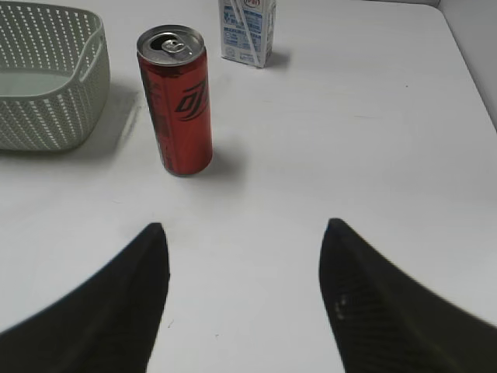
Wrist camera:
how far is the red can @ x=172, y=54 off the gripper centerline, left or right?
5.2 cm left.
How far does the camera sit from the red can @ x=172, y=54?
28.8 cm.
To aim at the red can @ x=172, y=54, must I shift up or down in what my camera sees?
Up.
